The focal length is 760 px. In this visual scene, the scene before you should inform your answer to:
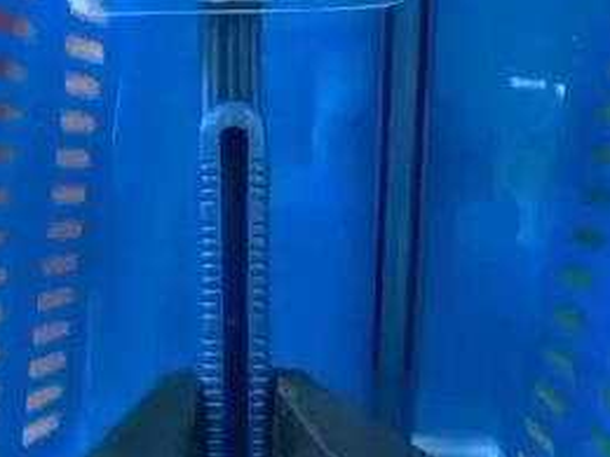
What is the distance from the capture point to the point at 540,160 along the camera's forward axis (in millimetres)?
154

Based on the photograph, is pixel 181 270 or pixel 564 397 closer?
pixel 564 397

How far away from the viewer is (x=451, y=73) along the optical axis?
0.506 ft

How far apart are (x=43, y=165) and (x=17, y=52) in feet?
0.072

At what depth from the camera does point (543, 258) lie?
15.5 centimetres

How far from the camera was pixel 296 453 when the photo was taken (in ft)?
0.290

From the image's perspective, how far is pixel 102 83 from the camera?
15.5cm

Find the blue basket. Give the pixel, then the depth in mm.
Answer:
(15, 333), 136 mm

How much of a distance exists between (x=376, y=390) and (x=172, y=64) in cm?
7.8

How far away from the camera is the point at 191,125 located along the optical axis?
159 mm

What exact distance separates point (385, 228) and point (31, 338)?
0.238 feet

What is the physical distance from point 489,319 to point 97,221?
0.082 metres

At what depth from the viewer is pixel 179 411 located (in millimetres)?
88

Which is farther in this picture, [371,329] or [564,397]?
[371,329]

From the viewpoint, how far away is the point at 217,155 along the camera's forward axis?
9.5 centimetres

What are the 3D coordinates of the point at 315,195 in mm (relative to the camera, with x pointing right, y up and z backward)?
(2, 6, -158)

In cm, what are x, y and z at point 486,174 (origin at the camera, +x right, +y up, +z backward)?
(3.4, 1.0, -15.5)
